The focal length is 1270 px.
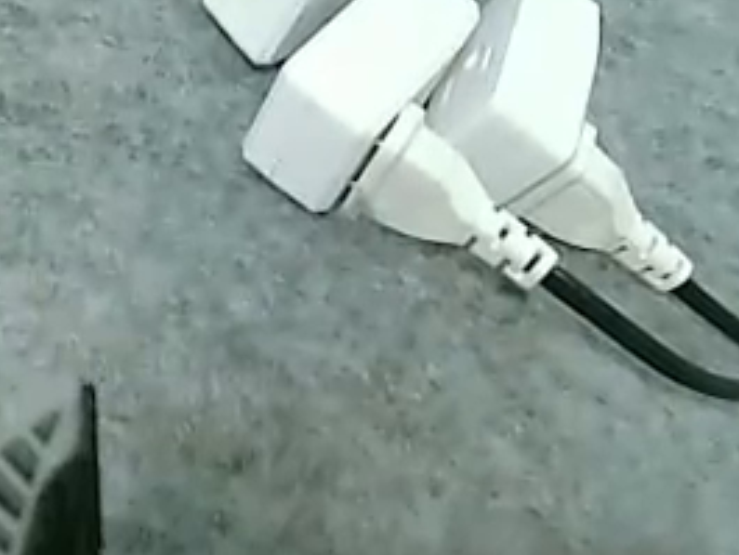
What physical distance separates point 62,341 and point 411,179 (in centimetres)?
6.3

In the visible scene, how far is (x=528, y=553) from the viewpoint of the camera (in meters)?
0.206

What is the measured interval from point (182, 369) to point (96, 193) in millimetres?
31

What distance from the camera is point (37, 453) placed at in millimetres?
108

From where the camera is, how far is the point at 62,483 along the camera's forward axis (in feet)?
0.357

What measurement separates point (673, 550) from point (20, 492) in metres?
0.144

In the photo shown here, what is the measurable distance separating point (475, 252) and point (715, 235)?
2.82 inches

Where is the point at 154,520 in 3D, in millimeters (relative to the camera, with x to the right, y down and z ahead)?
(-30, 34, 176)

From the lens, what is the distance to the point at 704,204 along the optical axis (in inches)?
10.61

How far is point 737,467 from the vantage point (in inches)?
9.26

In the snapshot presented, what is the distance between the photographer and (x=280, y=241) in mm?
205

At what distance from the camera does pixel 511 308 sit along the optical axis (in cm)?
22.2

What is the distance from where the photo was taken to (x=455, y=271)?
21.9cm

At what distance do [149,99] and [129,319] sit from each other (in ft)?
0.132

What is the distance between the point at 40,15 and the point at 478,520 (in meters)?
0.107

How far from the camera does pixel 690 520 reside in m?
0.225

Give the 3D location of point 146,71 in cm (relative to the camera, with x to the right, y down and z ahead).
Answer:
(-3.7, -3.4, 20.7)

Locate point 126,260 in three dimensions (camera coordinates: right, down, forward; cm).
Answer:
(-3.7, -0.2, 19.0)
